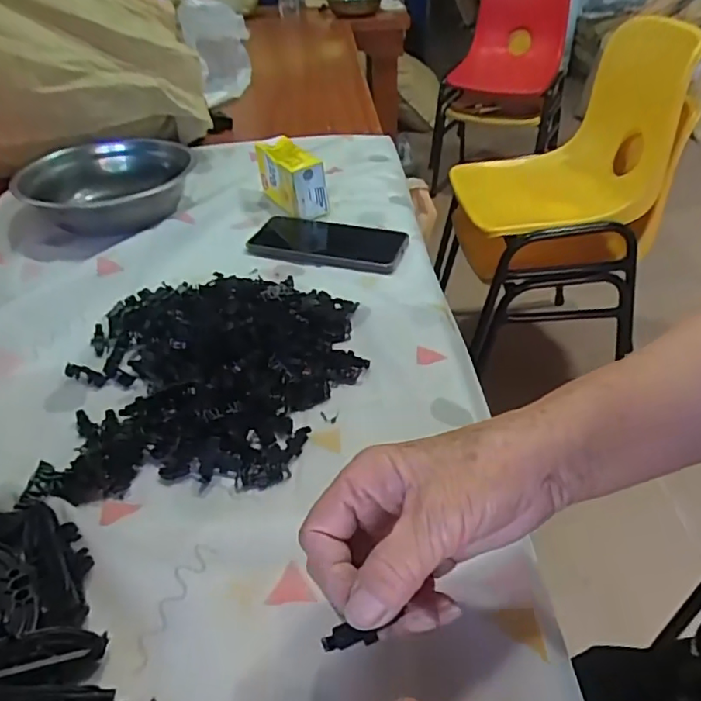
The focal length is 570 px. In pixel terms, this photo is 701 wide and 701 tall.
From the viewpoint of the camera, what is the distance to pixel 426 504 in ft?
0.762

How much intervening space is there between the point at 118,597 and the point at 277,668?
98mm

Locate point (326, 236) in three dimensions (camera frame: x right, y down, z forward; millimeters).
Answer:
(-29, -136, 681)

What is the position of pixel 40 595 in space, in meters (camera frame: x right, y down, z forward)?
(-0.167, 0.132, 0.306)

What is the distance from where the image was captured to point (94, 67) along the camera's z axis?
0.741m

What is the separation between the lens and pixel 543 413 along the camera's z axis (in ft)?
0.856

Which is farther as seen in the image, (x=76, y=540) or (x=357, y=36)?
(x=357, y=36)

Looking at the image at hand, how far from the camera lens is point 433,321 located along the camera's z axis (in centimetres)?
50.1

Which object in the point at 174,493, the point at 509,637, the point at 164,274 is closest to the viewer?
the point at 509,637

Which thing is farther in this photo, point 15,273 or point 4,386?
point 15,273

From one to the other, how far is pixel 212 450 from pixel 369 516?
0.165 meters

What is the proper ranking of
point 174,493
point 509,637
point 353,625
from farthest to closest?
point 174,493
point 509,637
point 353,625

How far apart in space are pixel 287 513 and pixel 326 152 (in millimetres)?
575

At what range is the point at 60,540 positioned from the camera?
1.080 ft

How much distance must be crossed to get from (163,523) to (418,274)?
331mm

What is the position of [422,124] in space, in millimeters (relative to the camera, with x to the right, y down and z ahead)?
(334, -1053, 2641)

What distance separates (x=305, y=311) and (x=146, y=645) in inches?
10.91

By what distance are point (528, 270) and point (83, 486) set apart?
2.912 feet

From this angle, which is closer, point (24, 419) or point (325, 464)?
point (325, 464)

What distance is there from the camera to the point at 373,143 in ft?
2.700

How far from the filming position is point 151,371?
42.9cm

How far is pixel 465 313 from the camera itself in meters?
1.481

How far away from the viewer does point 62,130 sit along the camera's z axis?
2.436 ft
